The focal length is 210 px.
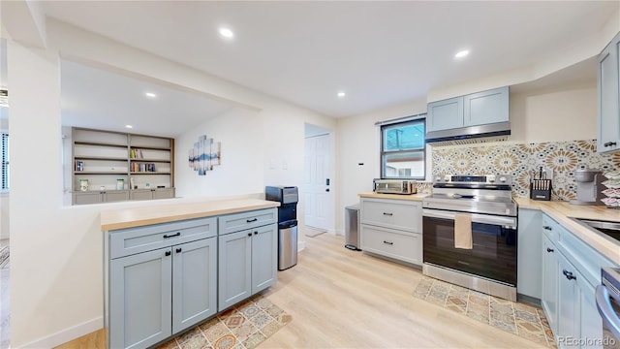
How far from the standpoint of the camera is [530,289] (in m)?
1.94

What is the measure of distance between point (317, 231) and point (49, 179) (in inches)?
149

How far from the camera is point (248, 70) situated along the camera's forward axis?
2.30 m

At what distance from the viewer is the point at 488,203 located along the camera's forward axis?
216 cm

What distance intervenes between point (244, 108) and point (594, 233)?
317 cm

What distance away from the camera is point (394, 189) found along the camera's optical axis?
10.0 feet

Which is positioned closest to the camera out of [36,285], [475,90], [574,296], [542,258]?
[574,296]

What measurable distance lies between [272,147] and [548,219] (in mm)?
2913

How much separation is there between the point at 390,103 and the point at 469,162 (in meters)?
1.40

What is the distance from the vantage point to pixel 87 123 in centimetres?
450

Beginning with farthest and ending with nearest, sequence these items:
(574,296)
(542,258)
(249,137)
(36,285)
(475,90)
(249,137) > (475,90) > (542,258) > (36,285) > (574,296)

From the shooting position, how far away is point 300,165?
3.50 metres

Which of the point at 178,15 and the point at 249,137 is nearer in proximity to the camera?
the point at 178,15

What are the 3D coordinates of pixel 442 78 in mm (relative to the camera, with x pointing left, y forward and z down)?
(-1560, 2508, -1137)

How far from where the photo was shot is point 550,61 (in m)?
2.04

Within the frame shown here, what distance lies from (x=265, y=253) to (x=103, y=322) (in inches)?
53.5

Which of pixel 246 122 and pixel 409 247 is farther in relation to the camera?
pixel 246 122

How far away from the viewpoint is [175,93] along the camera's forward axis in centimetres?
301

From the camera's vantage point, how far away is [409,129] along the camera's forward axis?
3.53 metres

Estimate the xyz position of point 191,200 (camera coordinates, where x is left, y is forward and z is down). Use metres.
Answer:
(1.28, 2.29, 0.28)

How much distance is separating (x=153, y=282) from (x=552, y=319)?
282 cm

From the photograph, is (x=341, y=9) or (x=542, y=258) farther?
(x=542, y=258)

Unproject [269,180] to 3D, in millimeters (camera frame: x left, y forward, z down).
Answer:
(579, 3061, 91)
